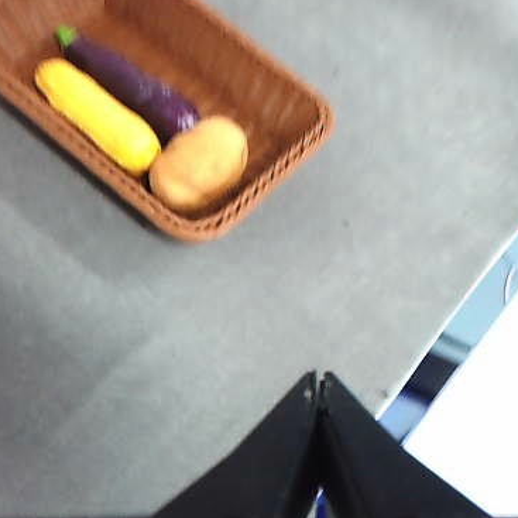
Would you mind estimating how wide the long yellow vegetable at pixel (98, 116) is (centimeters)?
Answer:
Approximately 4.1 cm.
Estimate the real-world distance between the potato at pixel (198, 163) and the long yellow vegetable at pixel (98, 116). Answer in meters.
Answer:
0.093 m or so.
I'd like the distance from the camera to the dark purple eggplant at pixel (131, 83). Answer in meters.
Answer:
Roughly 0.555 m from the viewpoint.
